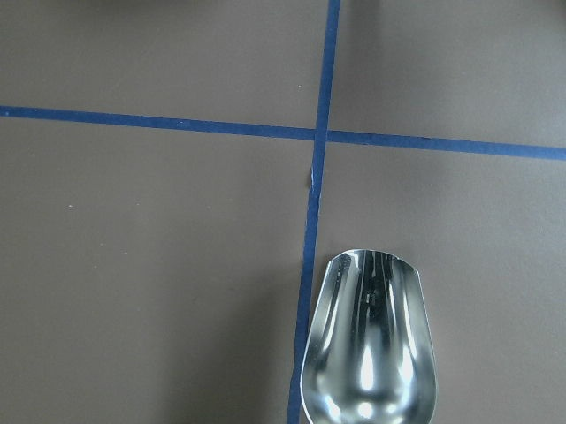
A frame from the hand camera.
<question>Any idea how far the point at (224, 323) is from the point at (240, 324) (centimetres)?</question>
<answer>1.4 cm.</answer>
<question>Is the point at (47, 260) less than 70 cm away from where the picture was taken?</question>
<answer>Yep.</answer>
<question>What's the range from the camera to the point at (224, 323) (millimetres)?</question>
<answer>346 mm.</answer>
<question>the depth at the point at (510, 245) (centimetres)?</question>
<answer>33.5 cm.</answer>
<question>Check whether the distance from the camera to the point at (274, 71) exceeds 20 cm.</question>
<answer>Yep.</answer>
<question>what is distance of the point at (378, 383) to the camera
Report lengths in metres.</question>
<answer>0.311 m.</answer>
